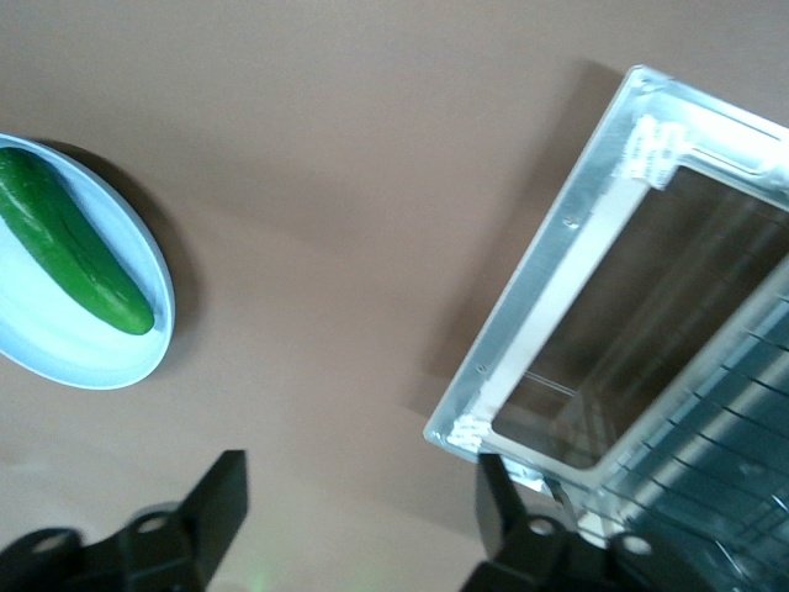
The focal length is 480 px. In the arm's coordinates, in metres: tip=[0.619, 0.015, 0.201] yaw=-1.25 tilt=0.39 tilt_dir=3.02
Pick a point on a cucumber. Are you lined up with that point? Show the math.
Cucumber: at (40, 210)
Going straight down, the gripper lands at: (436, 238)
Error right in the image ≈ -0.282 m
Error up in the image ≈ 0.023 m
Image right, in the arm's axes = (cos(yaw), sin(yaw)) = (cos(-1.25), sin(-1.25)) = (0.315, -0.949)
Image up, in the arm's axes = (-sin(yaw), cos(yaw)) = (0.949, 0.315)
Move = error right · image right + error up · image up = -0.282 · (0.315, -0.949) + 0.023 · (0.949, 0.315) = (-0.067, 0.275) m
New position = tip + move = (0.619, 0.015) + (-0.067, 0.275) = (0.552, 0.290) m
Distance to move = √((-0.067)² + 0.275²) = 0.283 m
Lined up (within 0.02 m)? 0.283 ≥ 0.02, so no
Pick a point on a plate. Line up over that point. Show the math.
Plate: at (51, 336)
Going straight down, the gripper lands at: (436, 238)
Error right in the image ≈ -0.355 m
Error up in the image ≈ -0.108 m
Image right, in the arm's axes = (cos(yaw), sin(yaw)) = (cos(-1.25), sin(-1.25)) = (0.315, -0.949)
Image up, in the arm's axes = (-sin(yaw), cos(yaw)) = (0.949, 0.315)
Move = error right · image right + error up · image up = -0.355 · (0.315, -0.949) + (-0.108) · (0.949, 0.315) = (-0.214, 0.303) m
New position = tip + move = (0.619, 0.015) + (-0.214, 0.303) = (0.405, 0.318) m
Distance to move = √((-0.214)² + 0.303²) = 0.371 m
Lined up to begin with (within 0.02 m)? 0.371 ≥ 0.02, so no
